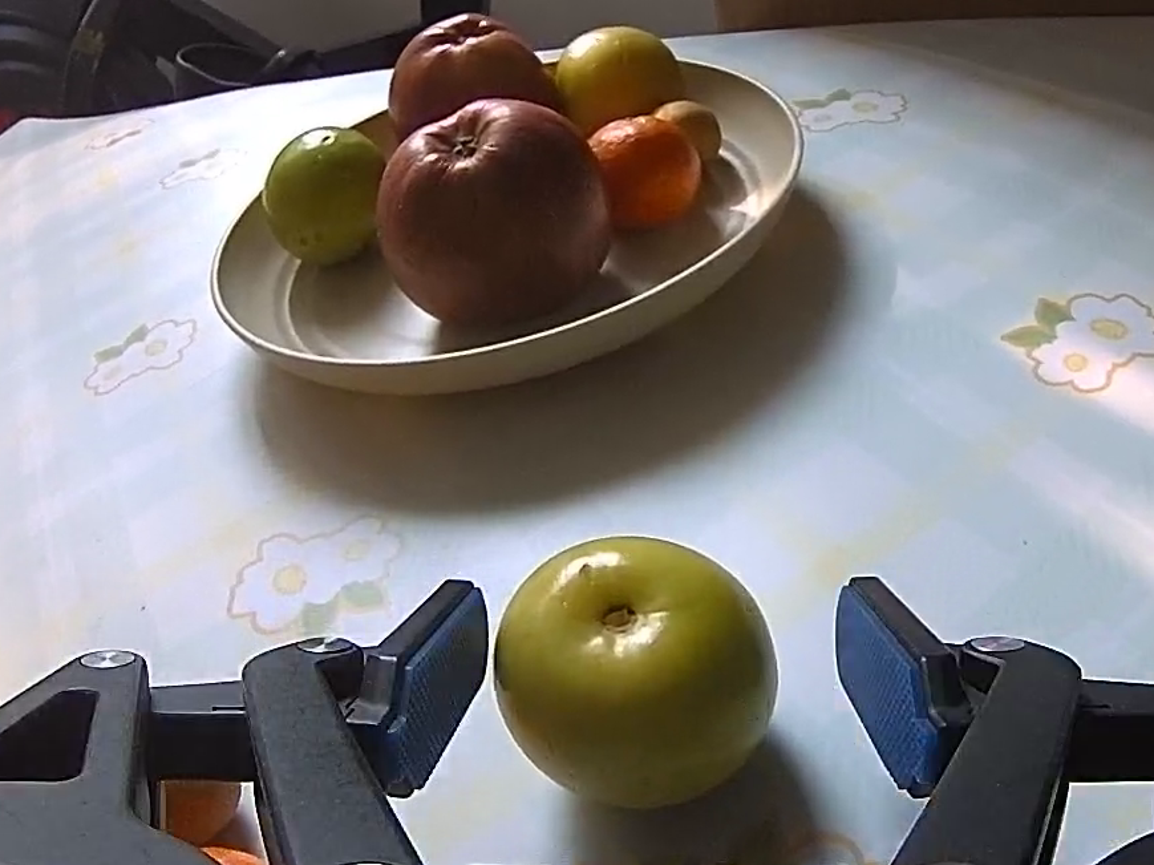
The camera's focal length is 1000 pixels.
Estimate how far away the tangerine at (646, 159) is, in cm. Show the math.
True size ≈ 3.4 cm
Edges: (634, 117), (665, 221)
Apparent size = √((665 - 634)² + (221 - 117)²) = 109 px
Distance = focal length × true size / apparent size = 1000 × 3.4 / 109 = 31.2 cm
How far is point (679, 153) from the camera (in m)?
0.30
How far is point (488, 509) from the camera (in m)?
0.23
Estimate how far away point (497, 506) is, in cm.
23.4
